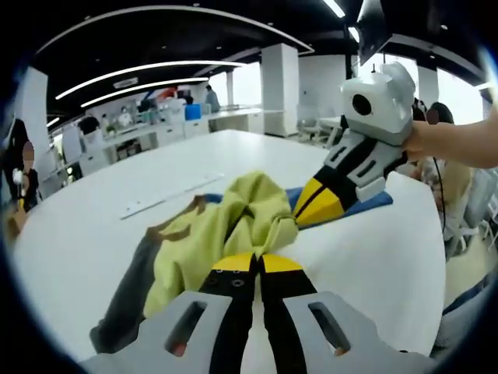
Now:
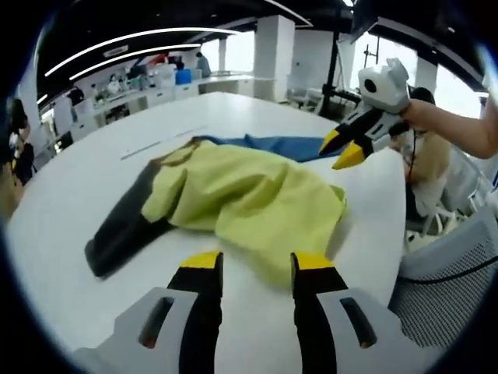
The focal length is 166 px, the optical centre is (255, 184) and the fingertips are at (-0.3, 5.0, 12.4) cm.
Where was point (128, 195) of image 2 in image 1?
[127, 281]
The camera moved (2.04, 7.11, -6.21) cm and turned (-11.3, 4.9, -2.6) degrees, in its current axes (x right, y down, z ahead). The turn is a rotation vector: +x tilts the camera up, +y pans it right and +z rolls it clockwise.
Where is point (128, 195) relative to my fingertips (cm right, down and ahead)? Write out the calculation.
In image 1: (127, 281)
Lens distortion: too large to triangulate
Estimated depth ~ 20.8 cm
Right of the camera ~ -20.4 cm
Down from the camera ~ 1.8 cm
Offset = (right, down, depth) - fingertips = (-20.4, 1.8, 20.8) - (-0.3, 5.0, 12.4) = (-20.1, -3.2, 8.4) cm
Between the fingers? no
